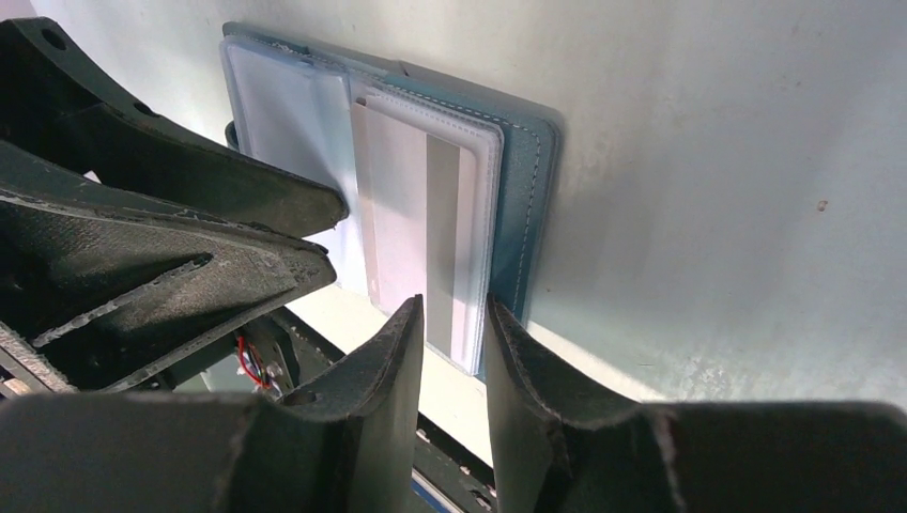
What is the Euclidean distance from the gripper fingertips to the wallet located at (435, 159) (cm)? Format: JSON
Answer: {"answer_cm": 4.8}
